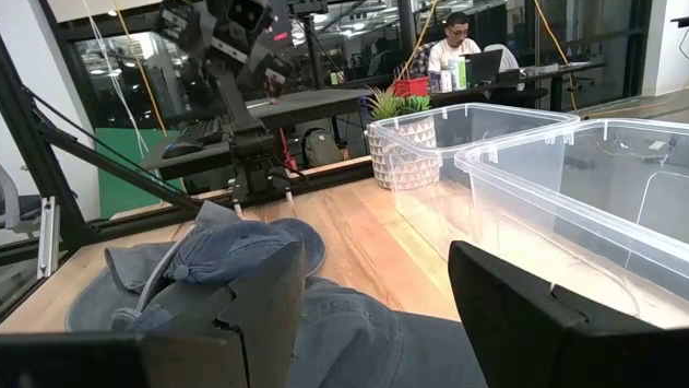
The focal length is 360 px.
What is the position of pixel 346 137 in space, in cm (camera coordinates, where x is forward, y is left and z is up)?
(318.0, -2.1, 50.7)

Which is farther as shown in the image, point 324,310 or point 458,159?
point 458,159

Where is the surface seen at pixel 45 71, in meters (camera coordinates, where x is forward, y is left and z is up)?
(3.328, 2.806, 1.146)

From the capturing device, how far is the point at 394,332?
26.2 centimetres

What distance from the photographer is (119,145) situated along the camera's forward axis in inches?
137.72

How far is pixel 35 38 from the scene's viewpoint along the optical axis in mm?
3252

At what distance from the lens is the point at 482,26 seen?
3.417m

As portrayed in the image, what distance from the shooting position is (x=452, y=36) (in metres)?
2.967

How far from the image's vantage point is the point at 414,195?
0.509 metres

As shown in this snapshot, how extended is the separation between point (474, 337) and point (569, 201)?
0.159 metres

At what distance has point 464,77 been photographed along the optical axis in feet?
8.919

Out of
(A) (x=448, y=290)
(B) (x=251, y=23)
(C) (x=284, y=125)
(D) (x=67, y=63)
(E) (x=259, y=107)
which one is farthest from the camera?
(D) (x=67, y=63)

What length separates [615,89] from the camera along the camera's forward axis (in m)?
4.162

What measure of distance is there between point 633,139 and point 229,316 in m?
0.413

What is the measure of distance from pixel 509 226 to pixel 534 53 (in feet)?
12.967

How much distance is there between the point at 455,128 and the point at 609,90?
4800 mm

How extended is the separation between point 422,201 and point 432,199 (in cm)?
4.1

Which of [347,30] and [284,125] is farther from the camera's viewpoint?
[347,30]

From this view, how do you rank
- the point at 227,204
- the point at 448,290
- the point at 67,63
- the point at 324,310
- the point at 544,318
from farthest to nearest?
1. the point at 67,63
2. the point at 227,204
3. the point at 448,290
4. the point at 324,310
5. the point at 544,318

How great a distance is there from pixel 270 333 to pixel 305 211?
611 mm

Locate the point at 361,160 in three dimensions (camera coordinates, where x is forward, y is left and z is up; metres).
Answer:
(0.910, -0.045, 0.087)

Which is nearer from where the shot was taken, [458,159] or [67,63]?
[458,159]

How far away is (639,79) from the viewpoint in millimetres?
4118
